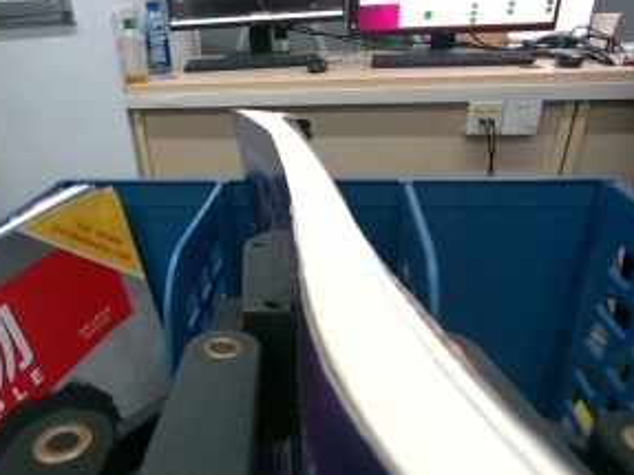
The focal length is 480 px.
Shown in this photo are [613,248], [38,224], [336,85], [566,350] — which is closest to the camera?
[38,224]

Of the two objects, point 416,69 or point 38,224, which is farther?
point 416,69

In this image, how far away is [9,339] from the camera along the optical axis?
0.551 feet

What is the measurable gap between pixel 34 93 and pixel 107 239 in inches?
54.11

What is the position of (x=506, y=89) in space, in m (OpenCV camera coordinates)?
(0.464, -0.366, 1.248)

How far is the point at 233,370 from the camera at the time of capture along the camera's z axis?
0.241ft

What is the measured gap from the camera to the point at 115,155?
138.8 cm

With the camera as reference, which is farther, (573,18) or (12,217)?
(573,18)

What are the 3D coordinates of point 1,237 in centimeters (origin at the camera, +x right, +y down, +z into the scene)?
(-12.0, 0.0, 16.9)

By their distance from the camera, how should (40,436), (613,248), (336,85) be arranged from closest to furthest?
(40,436), (613,248), (336,85)

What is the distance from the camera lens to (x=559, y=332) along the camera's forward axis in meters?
0.24

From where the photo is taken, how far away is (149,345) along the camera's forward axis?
239 millimetres

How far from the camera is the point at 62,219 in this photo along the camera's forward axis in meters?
0.19

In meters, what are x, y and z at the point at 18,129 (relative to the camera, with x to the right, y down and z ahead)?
(-0.905, -0.330, 1.353)

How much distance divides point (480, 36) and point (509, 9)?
0.370 ft

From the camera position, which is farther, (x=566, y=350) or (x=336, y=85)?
(x=336, y=85)

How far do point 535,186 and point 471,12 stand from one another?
1494 mm

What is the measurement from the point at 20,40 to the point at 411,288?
146.9cm

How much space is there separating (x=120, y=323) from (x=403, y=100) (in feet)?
3.80

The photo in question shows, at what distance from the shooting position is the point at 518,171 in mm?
1352

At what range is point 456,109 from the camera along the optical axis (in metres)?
1.28

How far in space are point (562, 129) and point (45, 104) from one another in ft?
4.65

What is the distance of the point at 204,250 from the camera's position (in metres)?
0.19
